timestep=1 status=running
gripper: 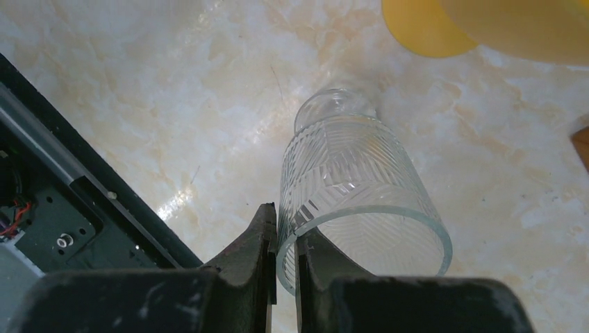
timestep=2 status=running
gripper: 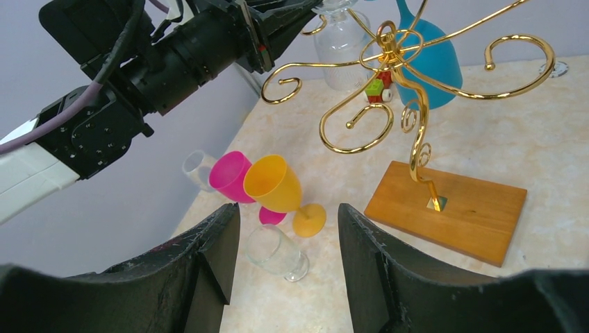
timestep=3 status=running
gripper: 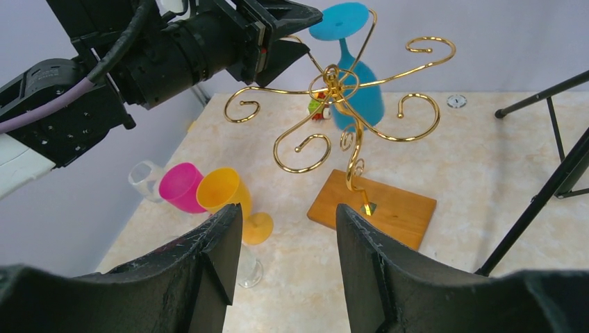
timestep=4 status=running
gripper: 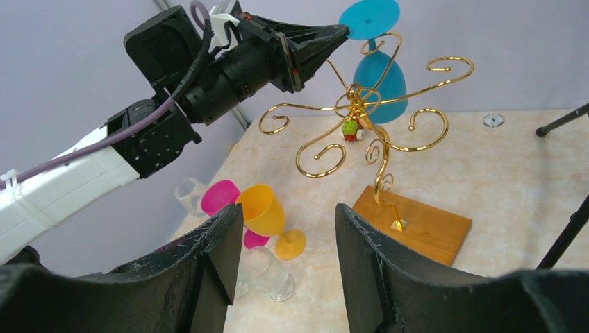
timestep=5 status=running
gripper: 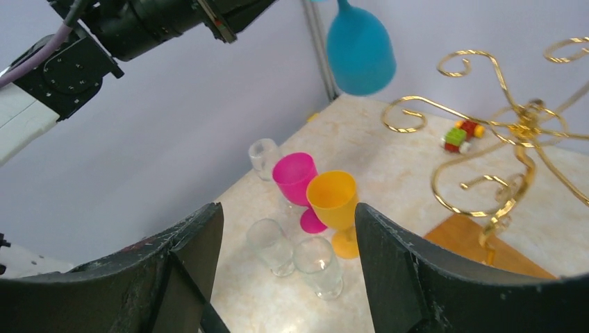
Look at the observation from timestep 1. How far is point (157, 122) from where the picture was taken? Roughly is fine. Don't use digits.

Twenty-four centimetres.

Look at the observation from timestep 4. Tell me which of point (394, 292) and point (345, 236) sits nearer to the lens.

Point (394, 292).

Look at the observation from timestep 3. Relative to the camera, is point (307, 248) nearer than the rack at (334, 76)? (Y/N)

N.

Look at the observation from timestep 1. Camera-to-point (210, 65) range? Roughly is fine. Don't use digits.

Twenty-one centimetres.

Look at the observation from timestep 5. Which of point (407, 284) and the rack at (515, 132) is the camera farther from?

The rack at (515, 132).

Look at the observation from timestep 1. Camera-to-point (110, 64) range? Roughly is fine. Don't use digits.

Twenty-three centimetres.

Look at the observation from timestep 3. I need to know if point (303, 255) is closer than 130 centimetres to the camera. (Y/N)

Y.

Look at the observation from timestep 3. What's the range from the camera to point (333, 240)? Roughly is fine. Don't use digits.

Fifty-seven centimetres.

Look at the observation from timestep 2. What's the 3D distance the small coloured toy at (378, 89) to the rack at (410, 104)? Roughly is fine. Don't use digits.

Thirty-two centimetres.

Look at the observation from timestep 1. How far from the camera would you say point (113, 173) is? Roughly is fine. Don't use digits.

Twenty-seven centimetres.

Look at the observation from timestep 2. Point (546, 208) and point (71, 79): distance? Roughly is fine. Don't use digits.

Eighty-nine centimetres.

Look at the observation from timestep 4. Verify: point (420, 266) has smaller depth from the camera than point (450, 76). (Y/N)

Y.

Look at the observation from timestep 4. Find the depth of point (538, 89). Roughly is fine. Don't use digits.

Sixty-one centimetres.

